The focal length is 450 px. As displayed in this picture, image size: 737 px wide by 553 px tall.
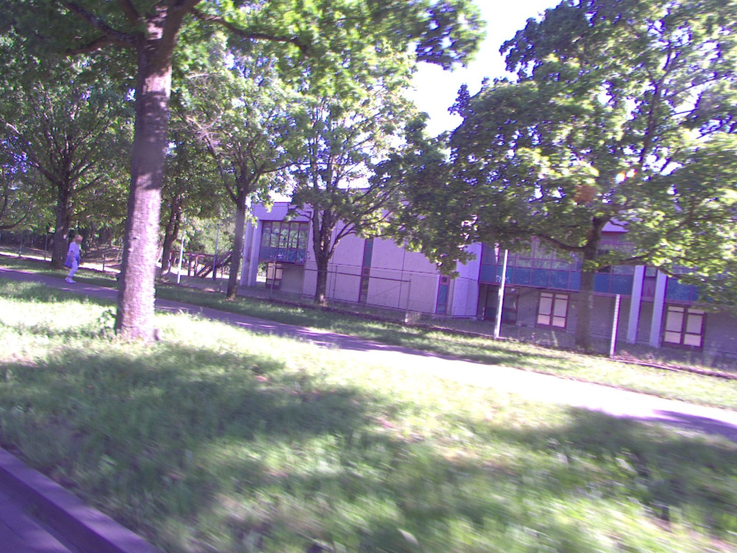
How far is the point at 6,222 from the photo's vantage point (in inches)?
1391

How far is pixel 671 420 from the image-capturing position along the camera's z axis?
20.5 ft

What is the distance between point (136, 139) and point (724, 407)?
32.2 ft

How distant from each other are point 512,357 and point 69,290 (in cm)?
1270

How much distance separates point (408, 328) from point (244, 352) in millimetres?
8505

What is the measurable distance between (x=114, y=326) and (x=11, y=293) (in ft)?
21.6

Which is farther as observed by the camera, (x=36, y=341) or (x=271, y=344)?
(x=271, y=344)

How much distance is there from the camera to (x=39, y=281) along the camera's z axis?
49.0 feet

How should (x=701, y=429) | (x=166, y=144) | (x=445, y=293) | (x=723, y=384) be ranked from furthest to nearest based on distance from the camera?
(x=445, y=293)
(x=723, y=384)
(x=166, y=144)
(x=701, y=429)

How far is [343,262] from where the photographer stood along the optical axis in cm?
3220

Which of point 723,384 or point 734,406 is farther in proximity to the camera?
point 723,384

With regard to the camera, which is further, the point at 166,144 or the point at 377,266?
the point at 377,266

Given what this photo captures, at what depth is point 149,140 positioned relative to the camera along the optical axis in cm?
624

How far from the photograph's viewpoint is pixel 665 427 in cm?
553

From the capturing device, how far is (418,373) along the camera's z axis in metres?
6.73

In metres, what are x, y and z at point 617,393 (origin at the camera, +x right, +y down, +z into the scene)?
(4.09, 1.86, 7.66)

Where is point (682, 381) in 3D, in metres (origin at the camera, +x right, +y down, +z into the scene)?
(6.73, 2.18, 10.08)

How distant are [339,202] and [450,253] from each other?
4669mm

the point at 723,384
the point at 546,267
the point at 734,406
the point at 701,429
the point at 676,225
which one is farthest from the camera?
the point at 546,267

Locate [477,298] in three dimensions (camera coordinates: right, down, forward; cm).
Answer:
(777, 151, 3279)

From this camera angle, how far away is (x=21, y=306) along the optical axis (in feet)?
31.1

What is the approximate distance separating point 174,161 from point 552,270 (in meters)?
23.3

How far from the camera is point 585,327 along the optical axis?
14.4m
